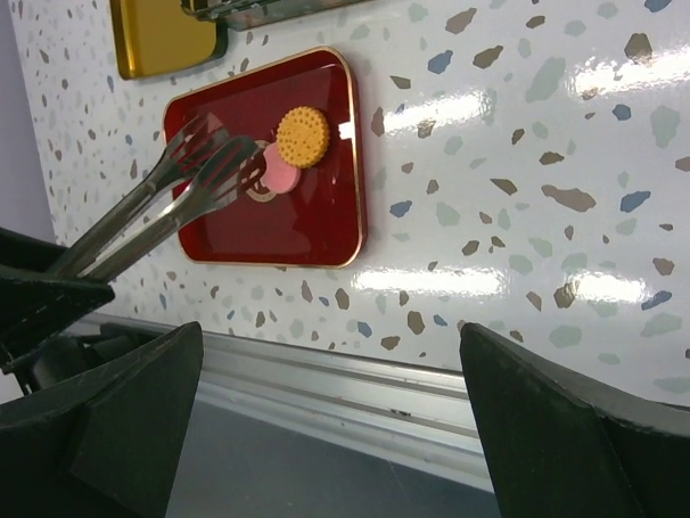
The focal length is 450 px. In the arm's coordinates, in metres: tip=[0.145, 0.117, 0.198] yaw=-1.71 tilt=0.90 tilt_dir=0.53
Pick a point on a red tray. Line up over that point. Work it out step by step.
Red tray: at (304, 233)
Where the gripper would land: (510, 259)
Gap right in the picture ≈ -0.177 m
Gap up in the picture ≈ 0.004 m
Picture right, in the arm's axes = (cos(yaw), sin(yaw)) = (cos(-1.71), sin(-1.71)) = (-0.139, -0.990)
Picture up, in the arm's axes = (-sin(yaw), cos(yaw)) = (0.990, -0.139)
Move = gap right * picture right + gap up * picture up = -0.177 * (-0.139, -0.990) + 0.004 * (0.990, -0.139) = (0.029, 0.175) m
Goal = tip + move = (0.145, 0.117) + (0.029, 0.175) = (0.174, 0.292) m
Distance to move = sqrt(0.029^2 + 0.175^2) = 0.177 m
Lined up before moving (within 0.02 m)? 0.177 >= 0.02, so no
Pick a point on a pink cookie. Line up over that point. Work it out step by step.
Pink cookie: at (281, 177)
Where the gripper would land: (510, 259)
Gap right in the picture ≈ -0.194 m
Gap up in the picture ≈ 0.055 m
Picture right, in the arm's axes = (cos(yaw), sin(yaw)) = (cos(-1.71), sin(-1.71)) = (-0.139, -0.990)
Picture up, in the arm's axes = (-sin(yaw), cos(yaw)) = (0.990, -0.139)
Move = gap right * picture right + gap up * picture up = -0.194 * (-0.139, -0.990) + 0.055 * (0.990, -0.139) = (0.081, 0.184) m
Goal = tip + move = (0.145, 0.117) + (0.081, 0.184) = (0.226, 0.301) m
Distance to move = sqrt(0.081^2 + 0.184^2) = 0.201 m
Lined up before moving (within 0.02 m)? 0.201 >= 0.02, so no
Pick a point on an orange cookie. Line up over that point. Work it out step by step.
Orange cookie: at (304, 137)
Where the gripper would land: (510, 259)
Gap right in the picture ≈ -0.161 m
Gap up in the picture ≈ 0.085 m
Picture right, in the arm's axes = (cos(yaw), sin(yaw)) = (cos(-1.71), sin(-1.71)) = (-0.139, -0.990)
Picture up, in the arm's axes = (-sin(yaw), cos(yaw)) = (0.990, -0.139)
Move = gap right * picture right + gap up * picture up = -0.161 * (-0.139, -0.990) + 0.085 * (0.990, -0.139) = (0.107, 0.148) m
Goal = tip + move = (0.145, 0.117) + (0.107, 0.148) = (0.252, 0.265) m
Distance to move = sqrt(0.107^2 + 0.148^2) = 0.183 m
Lined up before moving (within 0.02 m)? 0.183 >= 0.02, so no
